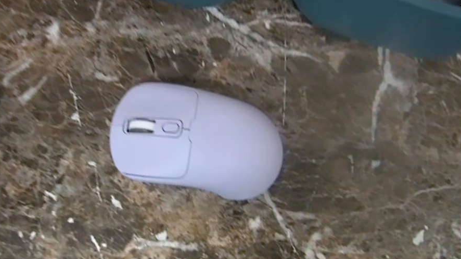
the lavender wireless mouse near (x=187, y=137) distance to camera: 20.0 cm.
the lavender wireless mouse near (x=187, y=137) actual length: 10.8 cm.
